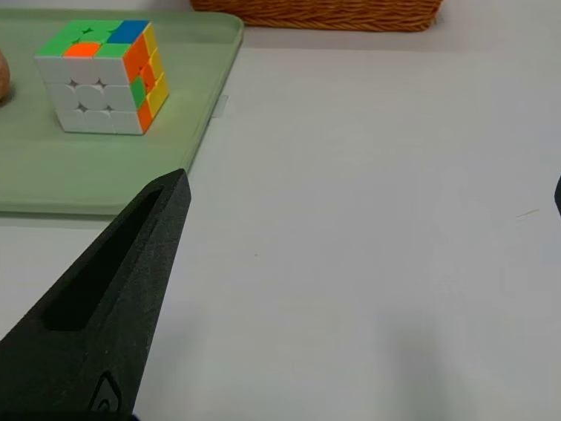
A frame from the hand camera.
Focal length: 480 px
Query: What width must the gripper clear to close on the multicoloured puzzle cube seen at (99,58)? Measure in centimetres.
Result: Maybe 7.7 centimetres.
